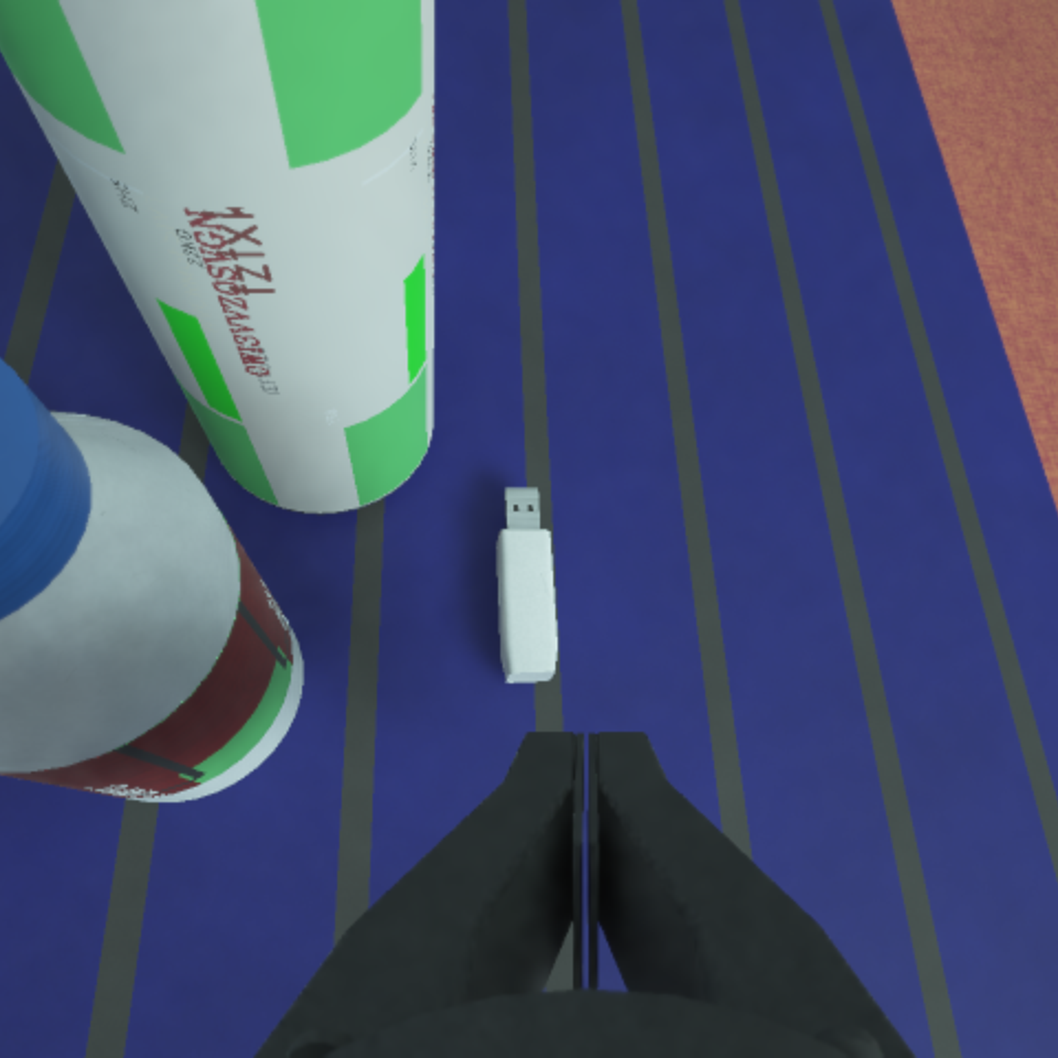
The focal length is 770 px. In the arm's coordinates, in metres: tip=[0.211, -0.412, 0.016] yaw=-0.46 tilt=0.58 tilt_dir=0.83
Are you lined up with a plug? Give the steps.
Plug: pixel (525, 591)
Where the gripper would land: (547, 811)
Gap right in the picture ≈ -0.007 m
Gap up in the picture ≈ 0.047 m
Picture right, in the arm's axes = (cos(yaw), sin(yaw)) = (cos(-0.46), sin(-0.46)) = (0.896, -0.444)
Picture up, in the arm's axes = (-sin(yaw), cos(yaw)) = (0.444, 0.896)
Move = gap right × picture right + gap up × picture up = -0.007 × (0.896, -0.444) + 0.047 × (0.444, 0.896) = (0.015, 0.045) m
Goal = tip + move = (0.211, -0.412) + (0.015, 0.045) = (0.226, -0.367) m
Distance to move = √(0.015² + 0.045²) = 0.047 m
Lined up (within 0.02 m)? 0.047 ≥ 0.02, so no
